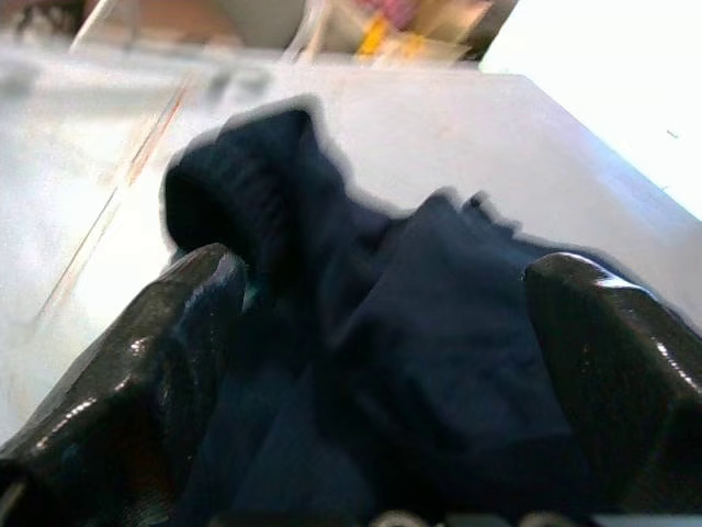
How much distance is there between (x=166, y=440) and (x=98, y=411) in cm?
1.3

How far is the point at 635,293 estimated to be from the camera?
0.241 feet

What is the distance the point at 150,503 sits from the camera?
0.064 metres

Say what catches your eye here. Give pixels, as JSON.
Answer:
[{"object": "navy cloth", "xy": [406, 298]}]

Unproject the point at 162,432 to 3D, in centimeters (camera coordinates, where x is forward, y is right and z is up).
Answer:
(6.3, -2.6, -2.4)

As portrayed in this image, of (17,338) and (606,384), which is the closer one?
(606,384)

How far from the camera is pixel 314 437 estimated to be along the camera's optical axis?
0.152 m

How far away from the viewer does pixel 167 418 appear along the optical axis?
0.209 ft

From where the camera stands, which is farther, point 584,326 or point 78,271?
point 78,271

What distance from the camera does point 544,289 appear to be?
0.094 m

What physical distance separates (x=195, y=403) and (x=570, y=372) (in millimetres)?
67

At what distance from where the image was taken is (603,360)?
73mm

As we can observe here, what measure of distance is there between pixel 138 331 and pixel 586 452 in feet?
0.247

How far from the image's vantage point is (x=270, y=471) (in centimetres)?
14.3

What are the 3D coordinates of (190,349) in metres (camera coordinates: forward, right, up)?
(0.070, -0.025, -0.014)

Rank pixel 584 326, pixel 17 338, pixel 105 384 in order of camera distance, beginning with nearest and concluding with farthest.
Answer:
pixel 105 384 < pixel 584 326 < pixel 17 338

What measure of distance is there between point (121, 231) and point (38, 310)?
0.177ft

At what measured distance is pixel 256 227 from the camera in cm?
15.7
